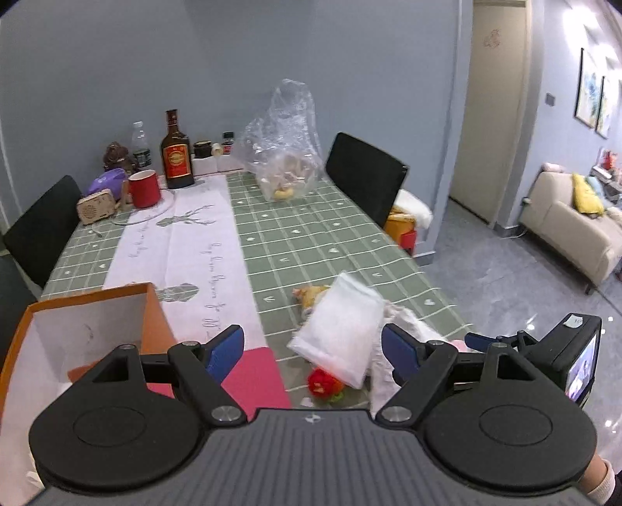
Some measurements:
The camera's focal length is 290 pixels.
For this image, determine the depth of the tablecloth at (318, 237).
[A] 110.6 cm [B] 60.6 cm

B

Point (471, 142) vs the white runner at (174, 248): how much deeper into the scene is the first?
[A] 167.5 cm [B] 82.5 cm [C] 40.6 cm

A

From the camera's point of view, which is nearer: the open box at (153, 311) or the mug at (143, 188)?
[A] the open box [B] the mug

A

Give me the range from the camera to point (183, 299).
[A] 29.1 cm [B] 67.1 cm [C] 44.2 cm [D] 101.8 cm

C

